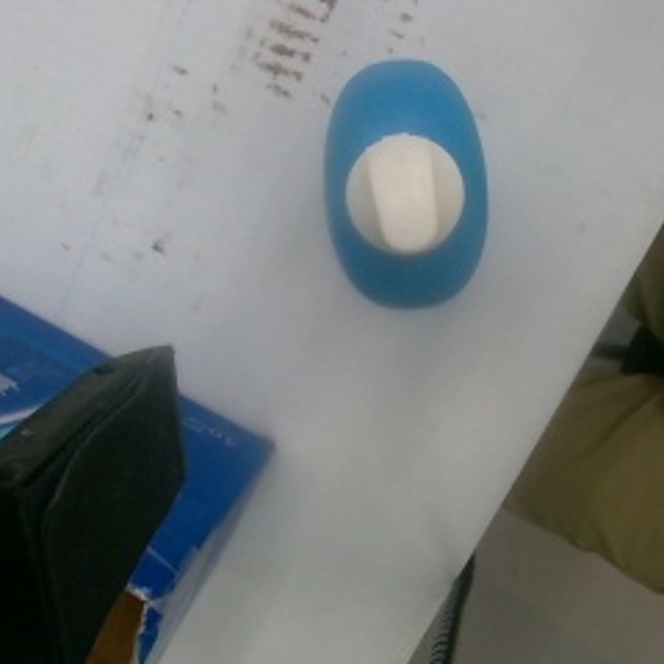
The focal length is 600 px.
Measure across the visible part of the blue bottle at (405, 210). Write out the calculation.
True size ≈ 8.0 cm
Opposite edges: (405, 62), (405, 305)
Apparent size = 305 − 62 = 243 px
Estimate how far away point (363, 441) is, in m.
0.369
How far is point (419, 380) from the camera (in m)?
0.362
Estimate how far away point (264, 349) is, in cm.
36.5
